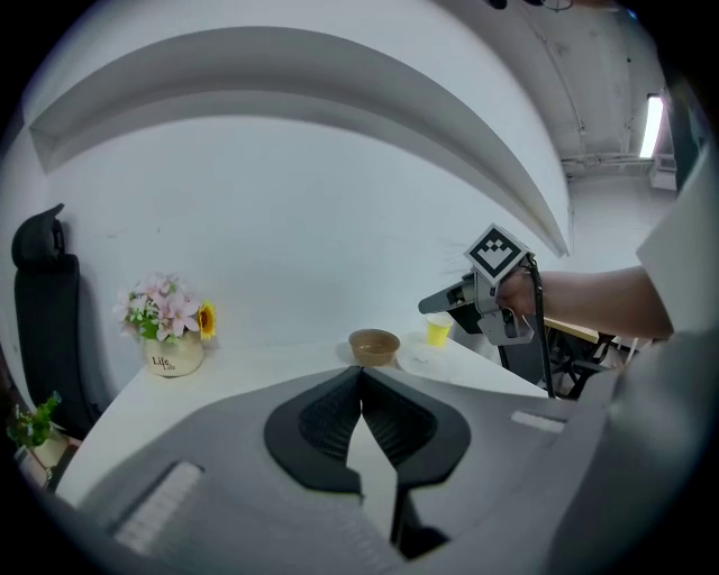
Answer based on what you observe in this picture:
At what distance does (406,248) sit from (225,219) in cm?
46.8

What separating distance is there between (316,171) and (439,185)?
1.354ft

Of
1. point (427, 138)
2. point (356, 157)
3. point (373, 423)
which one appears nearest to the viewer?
point (373, 423)

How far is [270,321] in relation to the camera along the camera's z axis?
0.37 m

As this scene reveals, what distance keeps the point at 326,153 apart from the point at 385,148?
17.8cm

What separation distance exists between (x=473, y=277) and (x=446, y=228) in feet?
1.34

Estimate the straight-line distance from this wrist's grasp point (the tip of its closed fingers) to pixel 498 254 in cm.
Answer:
20.8

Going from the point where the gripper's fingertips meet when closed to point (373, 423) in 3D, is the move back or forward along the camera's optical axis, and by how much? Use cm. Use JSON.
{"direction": "back", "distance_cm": 2.0}

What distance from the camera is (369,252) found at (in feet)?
1.45

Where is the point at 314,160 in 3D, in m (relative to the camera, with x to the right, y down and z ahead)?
(-0.108, -0.300, 0.340)

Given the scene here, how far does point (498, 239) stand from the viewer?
18.3 centimetres

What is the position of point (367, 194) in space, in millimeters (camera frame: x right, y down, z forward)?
(22, -239, 410)

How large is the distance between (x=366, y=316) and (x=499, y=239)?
1.193 feet

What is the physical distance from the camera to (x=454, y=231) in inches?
22.19

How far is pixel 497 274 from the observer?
18.0 centimetres

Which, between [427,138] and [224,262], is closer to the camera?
[224,262]

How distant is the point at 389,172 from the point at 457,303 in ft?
1.31

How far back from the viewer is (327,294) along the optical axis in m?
0.42

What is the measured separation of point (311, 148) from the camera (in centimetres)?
33.2

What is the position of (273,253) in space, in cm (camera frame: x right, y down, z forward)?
(-19.1, -7.3, 35.0)

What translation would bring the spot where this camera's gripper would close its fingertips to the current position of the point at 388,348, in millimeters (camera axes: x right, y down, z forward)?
(61, 97, 280)

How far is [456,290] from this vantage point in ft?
0.77

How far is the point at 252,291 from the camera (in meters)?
0.34

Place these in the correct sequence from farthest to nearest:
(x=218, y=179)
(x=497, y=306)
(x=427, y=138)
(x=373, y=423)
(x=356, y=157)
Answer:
1. (x=427, y=138)
2. (x=356, y=157)
3. (x=218, y=179)
4. (x=497, y=306)
5. (x=373, y=423)

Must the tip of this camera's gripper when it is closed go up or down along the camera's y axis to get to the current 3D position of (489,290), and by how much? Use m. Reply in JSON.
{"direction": "up", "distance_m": 0.048}

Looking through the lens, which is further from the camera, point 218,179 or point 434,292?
point 434,292

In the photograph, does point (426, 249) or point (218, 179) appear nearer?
point (218, 179)
